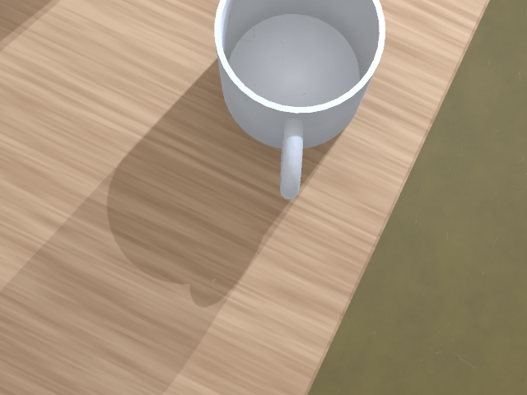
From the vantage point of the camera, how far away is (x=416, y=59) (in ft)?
1.822

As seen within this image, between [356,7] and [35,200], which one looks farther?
[35,200]

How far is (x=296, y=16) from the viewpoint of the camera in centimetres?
55.4

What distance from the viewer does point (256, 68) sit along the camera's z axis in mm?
550

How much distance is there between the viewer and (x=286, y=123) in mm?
469

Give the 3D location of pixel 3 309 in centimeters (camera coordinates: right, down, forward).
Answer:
(-15.0, 6.5, 53.3)

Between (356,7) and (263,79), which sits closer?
(356,7)

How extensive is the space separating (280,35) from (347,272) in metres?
0.147

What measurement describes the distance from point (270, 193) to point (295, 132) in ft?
0.280

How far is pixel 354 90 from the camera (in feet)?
1.496

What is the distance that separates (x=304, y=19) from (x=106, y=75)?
0.405ft

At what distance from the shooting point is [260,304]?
534 millimetres

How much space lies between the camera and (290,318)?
0.533 m

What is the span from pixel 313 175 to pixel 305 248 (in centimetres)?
4.4

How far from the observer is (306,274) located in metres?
0.536

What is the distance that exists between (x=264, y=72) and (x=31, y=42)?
14.2 cm

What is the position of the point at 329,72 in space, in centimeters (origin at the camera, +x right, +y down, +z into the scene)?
(4.0, -7.5, 55.0)

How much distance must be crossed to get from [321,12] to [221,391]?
228 millimetres

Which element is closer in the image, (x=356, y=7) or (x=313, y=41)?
(x=356, y=7)

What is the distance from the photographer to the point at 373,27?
479mm

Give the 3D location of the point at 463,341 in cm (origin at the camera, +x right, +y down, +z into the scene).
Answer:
(31.2, 22.6, 143.9)
